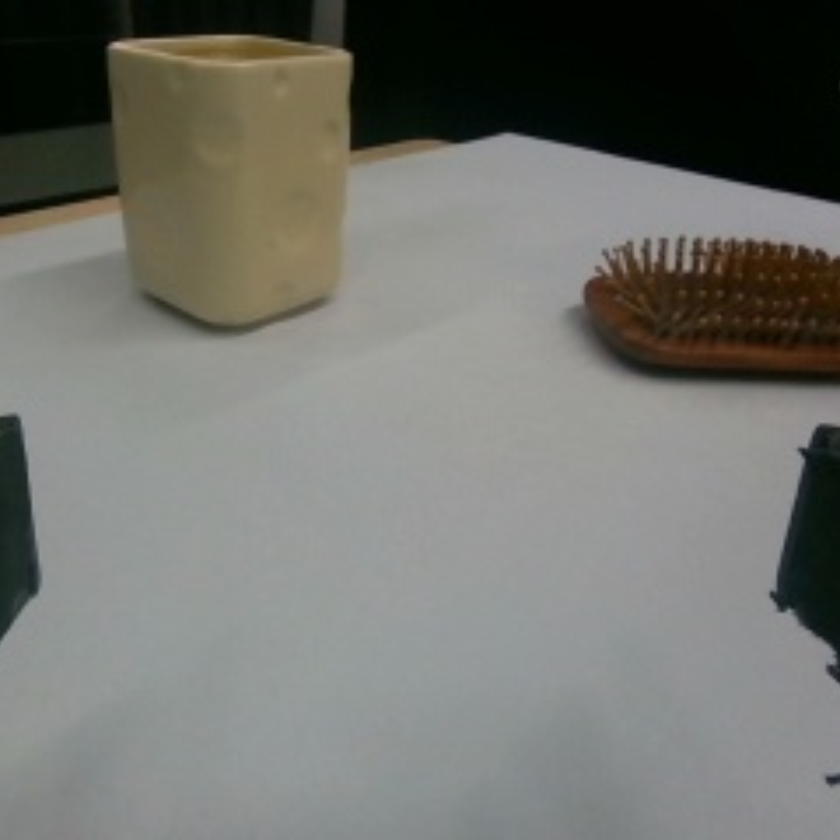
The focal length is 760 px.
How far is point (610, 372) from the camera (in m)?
0.32
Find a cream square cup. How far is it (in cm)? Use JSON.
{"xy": [229, 103], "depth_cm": 28.3}
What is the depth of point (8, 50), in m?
1.58
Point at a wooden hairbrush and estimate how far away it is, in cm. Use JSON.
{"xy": [705, 306], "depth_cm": 32.6}
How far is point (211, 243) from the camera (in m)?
0.31
